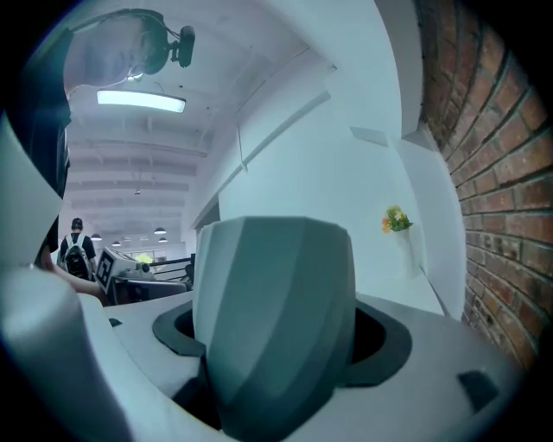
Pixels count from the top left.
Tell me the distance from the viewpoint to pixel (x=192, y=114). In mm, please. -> roughly 1593 millimeters
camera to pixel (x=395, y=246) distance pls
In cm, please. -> roughly 56.5 centimeters
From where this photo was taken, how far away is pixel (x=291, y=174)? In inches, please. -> roughly 42.3 inches
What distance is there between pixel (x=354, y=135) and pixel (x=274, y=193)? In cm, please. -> roughly 81.8 centimeters
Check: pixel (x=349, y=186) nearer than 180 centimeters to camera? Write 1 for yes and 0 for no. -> 1
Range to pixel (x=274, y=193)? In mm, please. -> roughly 1231 millimeters
